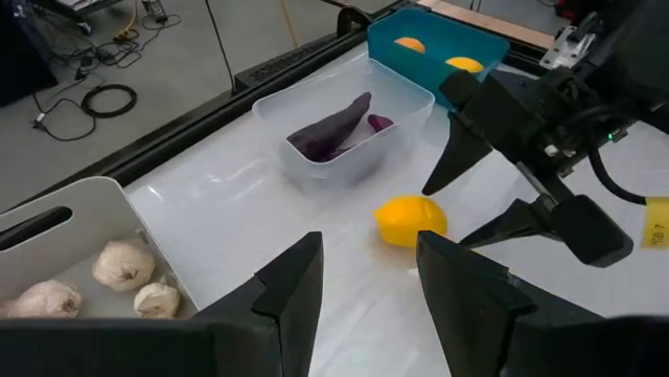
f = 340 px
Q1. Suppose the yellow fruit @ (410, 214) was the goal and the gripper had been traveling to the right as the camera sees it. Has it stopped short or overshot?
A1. stopped short

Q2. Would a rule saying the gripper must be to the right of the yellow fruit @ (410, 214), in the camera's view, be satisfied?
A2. no

